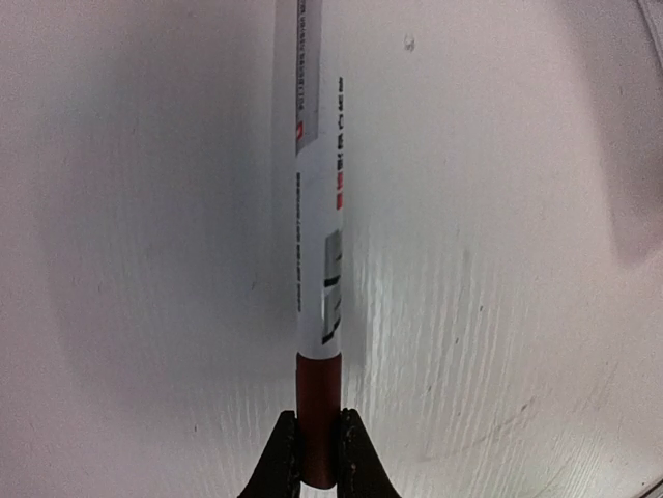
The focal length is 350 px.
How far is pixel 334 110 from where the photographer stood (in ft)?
0.322

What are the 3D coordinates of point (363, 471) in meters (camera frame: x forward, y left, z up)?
(0.061, -0.008, -0.046)

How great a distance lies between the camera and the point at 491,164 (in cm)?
10.9

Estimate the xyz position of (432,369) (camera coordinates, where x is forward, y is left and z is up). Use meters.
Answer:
(0.118, -0.040, -0.046)

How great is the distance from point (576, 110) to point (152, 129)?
15.6cm

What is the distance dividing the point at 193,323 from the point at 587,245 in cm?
15.5

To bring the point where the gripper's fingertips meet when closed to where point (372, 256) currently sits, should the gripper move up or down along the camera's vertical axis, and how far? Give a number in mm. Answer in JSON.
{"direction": "up", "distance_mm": 48}

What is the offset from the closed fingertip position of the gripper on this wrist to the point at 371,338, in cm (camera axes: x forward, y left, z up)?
(1.9, -1.6, 2.0)

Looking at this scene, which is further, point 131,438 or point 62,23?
point 131,438

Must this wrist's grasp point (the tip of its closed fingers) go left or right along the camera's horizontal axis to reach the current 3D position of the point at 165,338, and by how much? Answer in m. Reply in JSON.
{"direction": "left", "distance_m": 0.052}

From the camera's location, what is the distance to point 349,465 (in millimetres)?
64

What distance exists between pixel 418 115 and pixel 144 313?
108mm

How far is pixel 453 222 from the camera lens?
0.110m

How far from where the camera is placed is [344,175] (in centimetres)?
10.4

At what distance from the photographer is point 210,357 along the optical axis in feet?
0.352

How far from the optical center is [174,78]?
93mm

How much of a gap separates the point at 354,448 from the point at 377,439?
2.35 inches

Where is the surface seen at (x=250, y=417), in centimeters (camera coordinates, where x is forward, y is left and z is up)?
(11.2, 2.6, -6.1)

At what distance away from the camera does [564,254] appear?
118 mm

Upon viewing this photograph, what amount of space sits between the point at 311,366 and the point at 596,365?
0.502 ft

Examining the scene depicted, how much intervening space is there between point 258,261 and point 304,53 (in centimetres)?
6.5

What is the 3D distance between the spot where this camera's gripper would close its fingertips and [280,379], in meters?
0.024

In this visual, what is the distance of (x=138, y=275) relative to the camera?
0.330 ft

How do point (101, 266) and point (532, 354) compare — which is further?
point (532, 354)
